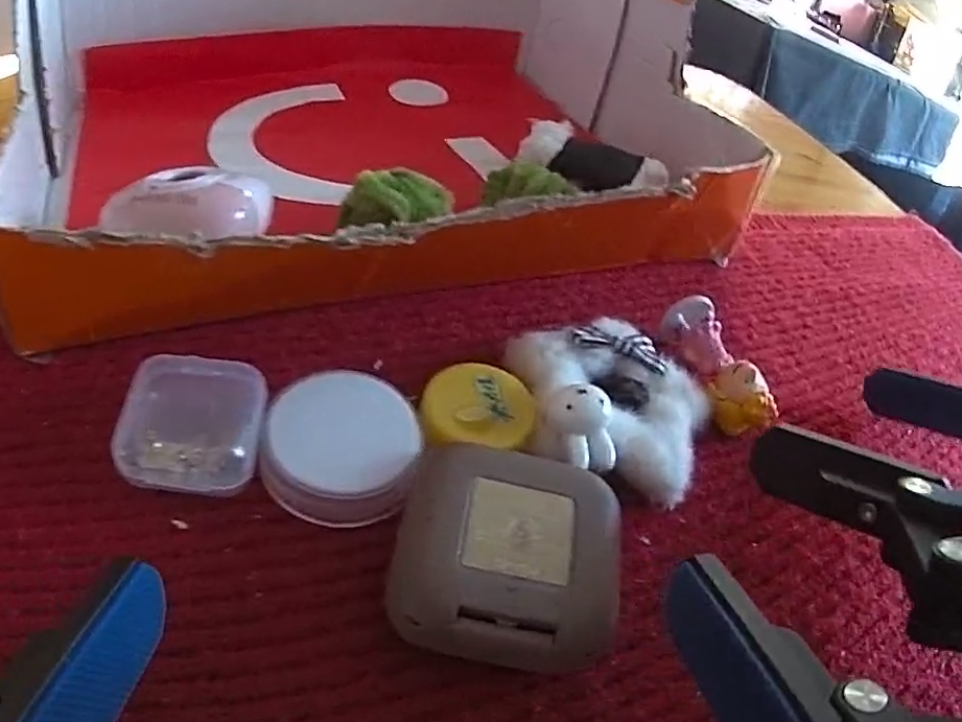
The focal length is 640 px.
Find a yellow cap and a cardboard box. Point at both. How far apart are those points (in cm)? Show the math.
Yellow cap: at (473, 404), depth ≈ 15.3 cm
Cardboard box: at (601, 8), depth ≈ 27.9 cm
Gap across the image ≈ 21.3 cm
Depth gap = 27.9 - 15.3 = 12.6 cm
Distance = √(gap across the image² + depth gap²) = √(21.3² + 12.6²) = 24.7 cm
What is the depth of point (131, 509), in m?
0.132
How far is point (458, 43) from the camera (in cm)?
33.1
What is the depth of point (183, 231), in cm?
16.0
